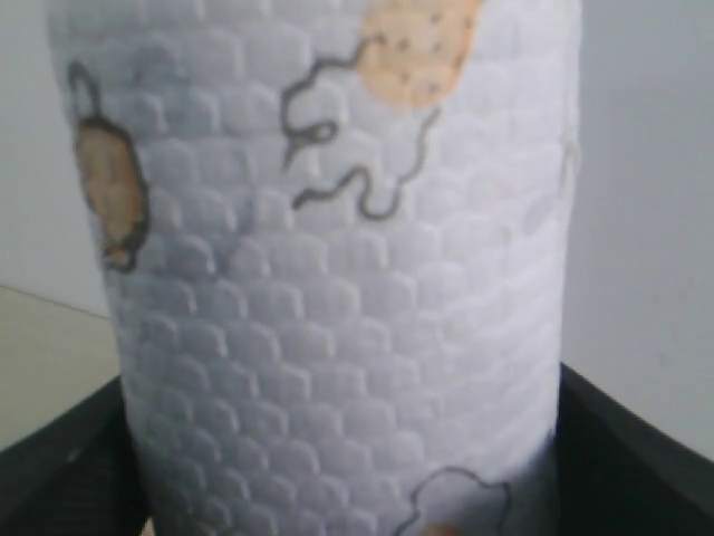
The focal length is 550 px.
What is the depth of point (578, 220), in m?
0.292
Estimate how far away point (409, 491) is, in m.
0.069
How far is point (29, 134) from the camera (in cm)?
47.0
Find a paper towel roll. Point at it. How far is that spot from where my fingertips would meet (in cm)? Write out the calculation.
Where the fingertips would meet: pixel (352, 391), depth: about 12.0 cm
Paper towel roll: pixel (328, 183), depth: about 6.0 cm
Forward = object depth - fingertip depth = 6.0 - 12.0 = -6.0 cm
Right of the fingertips: about -0.2 cm
Down from the fingertips: about -3.9 cm
Straight-line distance = sqrt(forward^2 + right^2 + down^2) = sqrt((-6.0)^2 + (-0.2)^2 + (-3.9)^2) = 7.2 cm
